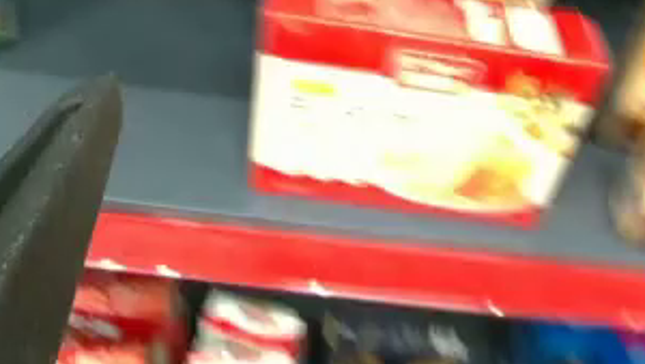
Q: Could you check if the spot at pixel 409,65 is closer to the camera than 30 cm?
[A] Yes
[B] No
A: B
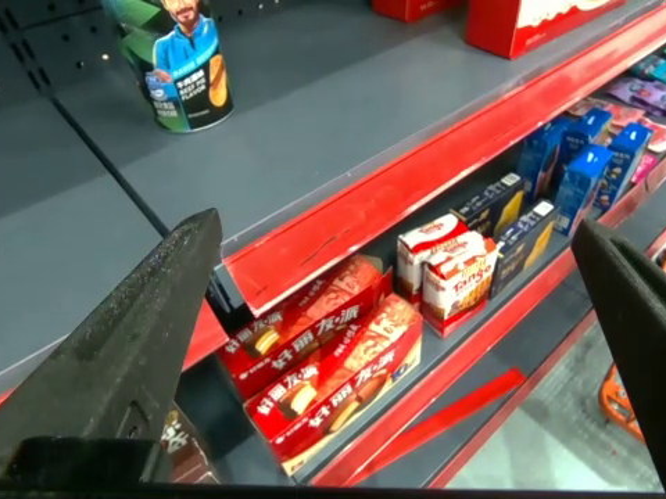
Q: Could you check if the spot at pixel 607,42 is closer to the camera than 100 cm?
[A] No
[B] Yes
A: B
